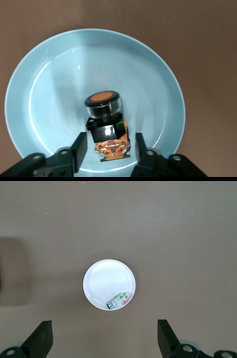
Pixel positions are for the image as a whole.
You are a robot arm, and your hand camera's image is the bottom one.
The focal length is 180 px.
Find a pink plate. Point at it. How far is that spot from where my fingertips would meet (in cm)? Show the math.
Where the fingertips would meet: at (104, 323), depth ≈ 16.4 cm
Pink plate: at (106, 278), depth ≈ 64.5 cm
Forward = object depth − fingertip depth = 64.5 − 16.4 = 48.1 cm
Right of the fingertips ≈ -2.5 cm
Down from the fingertips ≈ 1.3 cm
Distance = √(forward² + right² + down²) = √(48.1² + (-2.5)² + 1.3²) = 48.2 cm
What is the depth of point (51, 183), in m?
0.617
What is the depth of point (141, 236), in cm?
62.7
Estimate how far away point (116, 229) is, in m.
0.627
